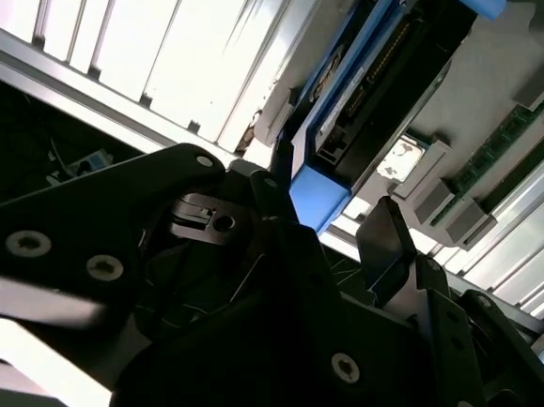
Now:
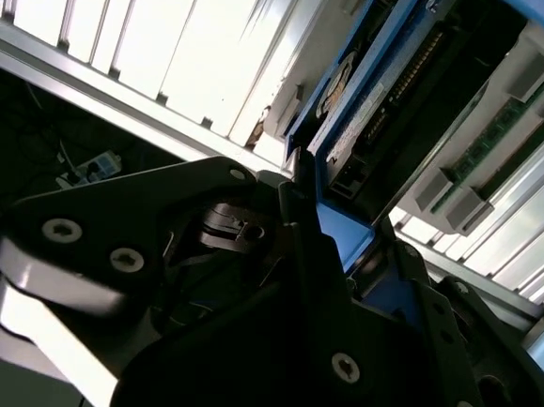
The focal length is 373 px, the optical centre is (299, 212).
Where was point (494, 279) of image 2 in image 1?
[495, 294]
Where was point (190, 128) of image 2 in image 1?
[176, 132]
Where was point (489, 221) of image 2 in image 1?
[491, 235]
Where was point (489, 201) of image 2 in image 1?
[492, 213]
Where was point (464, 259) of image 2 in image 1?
[464, 272]
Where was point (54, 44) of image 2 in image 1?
[28, 40]
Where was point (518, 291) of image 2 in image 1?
[519, 305]
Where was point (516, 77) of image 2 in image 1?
[523, 84]
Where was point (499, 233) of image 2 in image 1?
[501, 246]
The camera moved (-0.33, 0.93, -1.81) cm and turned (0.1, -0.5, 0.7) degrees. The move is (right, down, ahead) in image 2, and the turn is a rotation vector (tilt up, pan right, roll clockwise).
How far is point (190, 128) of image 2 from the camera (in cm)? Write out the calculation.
Match in image 1: (176, 132)
Lens distortion: small
With the camera's turn undone = (176, 132) rotated by (-0.1, 0.5, -0.7) degrees = (179, 134)
Shift in x = 179 - 190 = -11 px
Pixels from centre = 179 - 299 = -120 px
Depth = (focal length * move right - pixels from centre * move ahead) / shift = (373 * (-0.33) - (-120) * (-1.81)) / (-11) = (-123.09 - 217.2) / (-11) = -340.29 / (-11) = 30.9 cm
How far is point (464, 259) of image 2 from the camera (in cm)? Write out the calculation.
Match in image 1: (464, 272)
Lens distortion: small
With the camera's turn undone = (464, 272) rotated by (-0.1, 0.5, -0.7) degrees = (469, 271)
Shift in y = 271 - 259 = 12 px
Pixels from centre = 271 - 212 = 59 px
Depth = (focal length * move down - pixels from centre * move ahead) / shift = (373 * 0.93 - 59 * (-1.81)) / 12 = (346.89 - (-106.79)) / 12 = 453.68 / 12 = 37.8 cm
